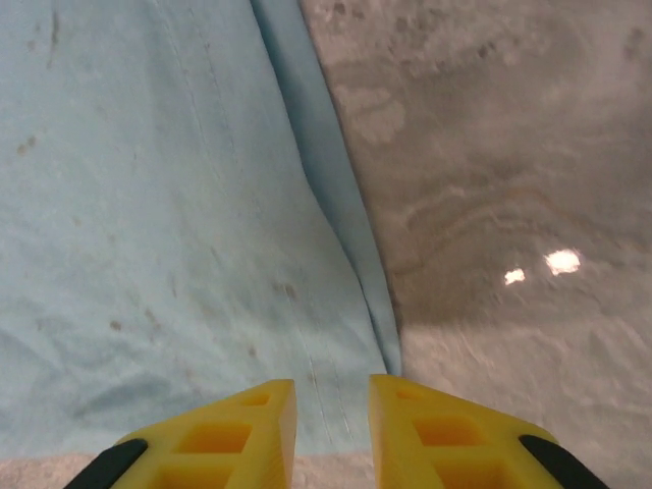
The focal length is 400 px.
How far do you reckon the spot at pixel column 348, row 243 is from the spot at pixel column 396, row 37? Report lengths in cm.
4.8 cm
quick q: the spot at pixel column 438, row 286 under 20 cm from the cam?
yes
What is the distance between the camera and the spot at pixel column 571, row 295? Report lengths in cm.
9.5 cm
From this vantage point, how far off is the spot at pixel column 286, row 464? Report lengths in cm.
8.0 cm
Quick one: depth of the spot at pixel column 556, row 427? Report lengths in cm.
11.1 cm
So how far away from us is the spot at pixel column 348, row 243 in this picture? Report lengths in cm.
10.2 cm
